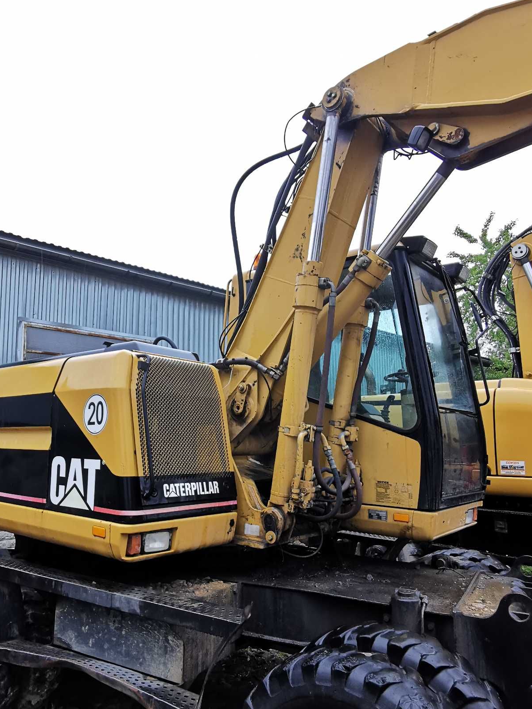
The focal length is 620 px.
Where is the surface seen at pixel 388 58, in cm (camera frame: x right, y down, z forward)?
(62, -151, 332)

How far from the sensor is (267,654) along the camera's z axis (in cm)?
451

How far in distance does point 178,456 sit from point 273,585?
0.78 metres

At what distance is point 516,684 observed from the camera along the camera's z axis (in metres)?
2.52

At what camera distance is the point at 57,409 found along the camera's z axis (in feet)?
10.6

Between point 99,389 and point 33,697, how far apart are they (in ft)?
6.28

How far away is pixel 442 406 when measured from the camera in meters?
3.66

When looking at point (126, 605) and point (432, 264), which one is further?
point (432, 264)

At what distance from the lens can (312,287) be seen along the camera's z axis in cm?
326

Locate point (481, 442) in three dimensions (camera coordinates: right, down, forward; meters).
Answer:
(1.41, 0.58, 4.16)

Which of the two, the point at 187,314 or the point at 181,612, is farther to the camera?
the point at 187,314

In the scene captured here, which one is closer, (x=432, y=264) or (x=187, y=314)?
(x=432, y=264)

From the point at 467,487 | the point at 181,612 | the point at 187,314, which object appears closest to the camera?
the point at 181,612

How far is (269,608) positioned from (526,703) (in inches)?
45.2

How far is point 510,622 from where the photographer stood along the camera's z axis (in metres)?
2.54

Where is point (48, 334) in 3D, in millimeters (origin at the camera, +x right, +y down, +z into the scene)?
(-3399, -302, 9540)

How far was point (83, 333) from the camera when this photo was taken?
9.92 meters

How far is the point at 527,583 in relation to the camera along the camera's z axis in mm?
3283

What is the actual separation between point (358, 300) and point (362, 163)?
75 cm

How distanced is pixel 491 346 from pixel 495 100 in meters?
9.24

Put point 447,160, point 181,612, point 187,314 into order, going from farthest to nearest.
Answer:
point 187,314 → point 447,160 → point 181,612

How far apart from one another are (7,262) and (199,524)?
24.1ft

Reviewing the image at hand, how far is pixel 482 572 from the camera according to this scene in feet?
11.3
